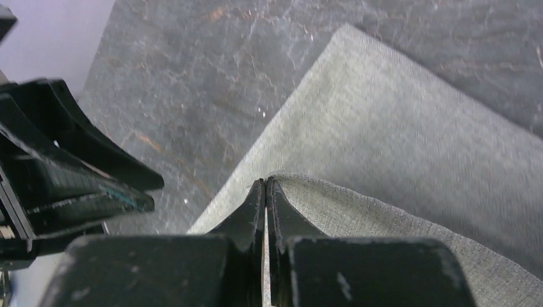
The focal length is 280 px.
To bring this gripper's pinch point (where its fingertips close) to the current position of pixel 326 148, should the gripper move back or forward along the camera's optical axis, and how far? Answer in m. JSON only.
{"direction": "forward", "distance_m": 0.051}

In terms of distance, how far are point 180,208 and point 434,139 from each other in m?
0.25

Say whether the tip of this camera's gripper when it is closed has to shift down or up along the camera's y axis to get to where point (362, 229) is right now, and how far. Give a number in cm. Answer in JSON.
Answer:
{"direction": "down", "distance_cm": 2.8}

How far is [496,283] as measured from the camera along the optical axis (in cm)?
12.7

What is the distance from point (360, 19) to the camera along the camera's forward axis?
0.19m

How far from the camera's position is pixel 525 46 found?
0.14 m

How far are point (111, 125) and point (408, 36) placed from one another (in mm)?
418

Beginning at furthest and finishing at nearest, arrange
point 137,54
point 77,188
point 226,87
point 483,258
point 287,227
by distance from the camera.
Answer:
1. point 137,54
2. point 226,87
3. point 77,188
4. point 483,258
5. point 287,227

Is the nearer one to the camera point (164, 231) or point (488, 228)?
point (488, 228)

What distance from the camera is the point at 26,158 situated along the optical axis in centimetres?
18.3

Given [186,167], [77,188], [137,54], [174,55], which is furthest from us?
[137,54]

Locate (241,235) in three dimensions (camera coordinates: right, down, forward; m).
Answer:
(-0.008, 0.022, 0.077)

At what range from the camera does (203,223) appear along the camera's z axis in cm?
24.7

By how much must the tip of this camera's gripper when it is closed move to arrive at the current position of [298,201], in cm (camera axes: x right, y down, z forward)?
(2.0, 1.5, 3.4)

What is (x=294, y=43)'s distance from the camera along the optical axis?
225 millimetres

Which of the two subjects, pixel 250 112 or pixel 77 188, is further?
pixel 250 112

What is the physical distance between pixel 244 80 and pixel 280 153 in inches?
3.28

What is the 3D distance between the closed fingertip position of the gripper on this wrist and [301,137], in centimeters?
7.4

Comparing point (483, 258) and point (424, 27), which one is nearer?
point (483, 258)

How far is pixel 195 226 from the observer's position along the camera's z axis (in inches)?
10.12

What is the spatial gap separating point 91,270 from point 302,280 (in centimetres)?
2.5

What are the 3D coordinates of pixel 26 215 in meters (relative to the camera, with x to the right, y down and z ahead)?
(-0.164, 0.041, 0.185)

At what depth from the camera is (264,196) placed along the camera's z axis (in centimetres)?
11.8

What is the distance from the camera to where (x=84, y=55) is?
530 millimetres

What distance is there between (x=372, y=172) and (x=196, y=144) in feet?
0.61

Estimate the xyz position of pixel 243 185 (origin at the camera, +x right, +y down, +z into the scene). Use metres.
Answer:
(-0.022, 0.025, 0.228)

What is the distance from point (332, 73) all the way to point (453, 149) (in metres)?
0.09
